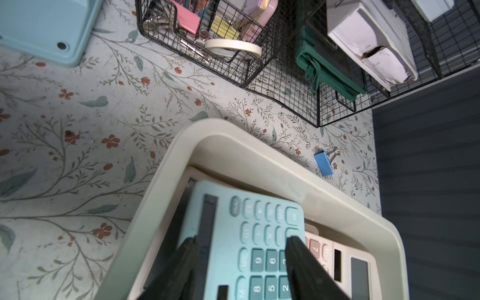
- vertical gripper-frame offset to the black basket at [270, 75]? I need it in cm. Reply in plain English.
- Looking through the wrist camera, the vertical separation between the gripper's forward line and the black basket is 5.7 centimeters up.
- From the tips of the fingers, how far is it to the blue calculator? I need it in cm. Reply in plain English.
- The Euclidean distance from the gripper fingertips to the blue calculator is 4.8 centimeters.
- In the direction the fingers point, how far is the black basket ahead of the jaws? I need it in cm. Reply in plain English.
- The forward distance from the fingertips along the gripper's axis to the black basket is 33.7 centimeters.
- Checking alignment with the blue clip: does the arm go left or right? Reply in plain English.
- The lateral correction needed for the blue clip is to the right.
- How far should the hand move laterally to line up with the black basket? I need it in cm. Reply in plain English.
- I need to move sideways to line up with the black basket, and the move is 6.9 centimeters to the right.
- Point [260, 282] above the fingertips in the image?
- No.
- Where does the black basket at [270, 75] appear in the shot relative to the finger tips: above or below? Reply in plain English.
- In the shot, the black basket at [270, 75] is above the finger tips.
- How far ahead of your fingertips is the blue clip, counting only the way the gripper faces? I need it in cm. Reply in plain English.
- Moving straight along its axis, the tool tip reaches the level of the blue clip after 26.1 centimeters.
